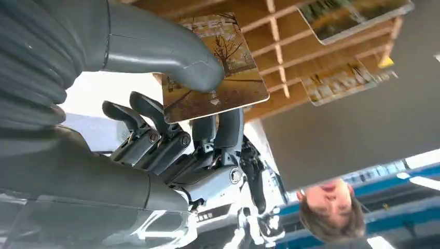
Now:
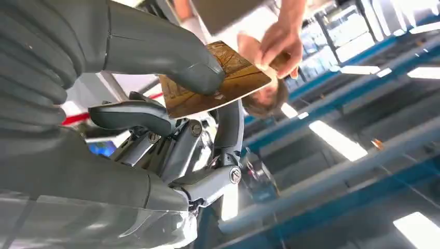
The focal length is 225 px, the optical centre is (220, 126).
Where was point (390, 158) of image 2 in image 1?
out of view
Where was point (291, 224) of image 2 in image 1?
out of view
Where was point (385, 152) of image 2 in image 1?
out of view
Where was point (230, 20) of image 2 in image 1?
[309, 180]
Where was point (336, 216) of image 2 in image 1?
out of view
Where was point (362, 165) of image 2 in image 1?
out of view
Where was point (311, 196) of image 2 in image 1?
out of view
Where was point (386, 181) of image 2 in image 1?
out of view
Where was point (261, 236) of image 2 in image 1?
out of view
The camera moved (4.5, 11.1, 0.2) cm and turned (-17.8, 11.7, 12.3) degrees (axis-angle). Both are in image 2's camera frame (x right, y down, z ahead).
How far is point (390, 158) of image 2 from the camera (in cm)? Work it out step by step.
In image 1: out of view, so can't triangulate
Estimated depth ~ 243.3 cm
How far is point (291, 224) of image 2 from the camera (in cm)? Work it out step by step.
In image 1: out of view, so can't triangulate
Estimated depth ~ 236.9 cm
